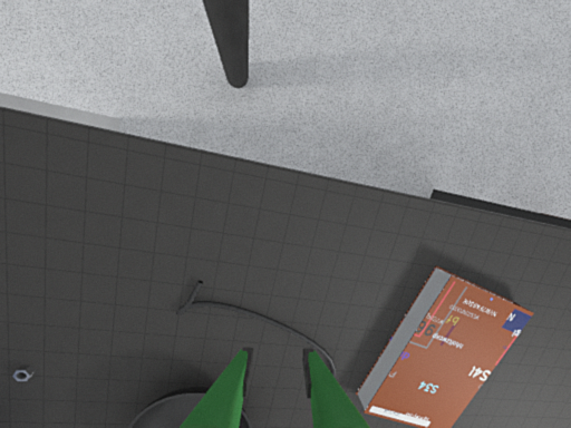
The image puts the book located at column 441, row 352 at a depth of 30 cm.
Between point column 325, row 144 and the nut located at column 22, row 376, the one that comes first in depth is the nut located at column 22, row 376.
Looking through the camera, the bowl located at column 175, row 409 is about 29 cm away.
